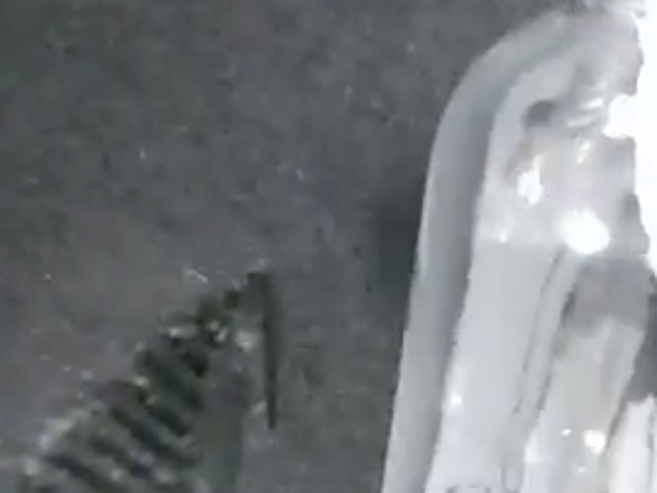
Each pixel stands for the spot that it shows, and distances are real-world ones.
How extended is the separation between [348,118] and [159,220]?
0.027 metres

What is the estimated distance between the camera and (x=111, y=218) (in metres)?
0.137

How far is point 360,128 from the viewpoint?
0.416ft

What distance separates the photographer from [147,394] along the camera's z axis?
11.1 cm

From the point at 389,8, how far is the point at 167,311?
0.165ft

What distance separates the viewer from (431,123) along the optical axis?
0.412 ft

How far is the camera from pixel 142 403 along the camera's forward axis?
4.31 inches

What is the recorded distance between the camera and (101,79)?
12.7 cm

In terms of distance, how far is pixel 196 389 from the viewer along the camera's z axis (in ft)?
0.371

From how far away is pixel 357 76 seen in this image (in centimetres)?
12.4

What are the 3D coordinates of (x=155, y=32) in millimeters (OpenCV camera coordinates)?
(-19, -24, 123)

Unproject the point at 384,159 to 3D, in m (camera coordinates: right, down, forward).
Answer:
(0.007, -0.010, 0.129)

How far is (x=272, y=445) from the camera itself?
15.4 centimetres

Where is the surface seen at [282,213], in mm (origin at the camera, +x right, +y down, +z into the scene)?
(-6, -4, 134)
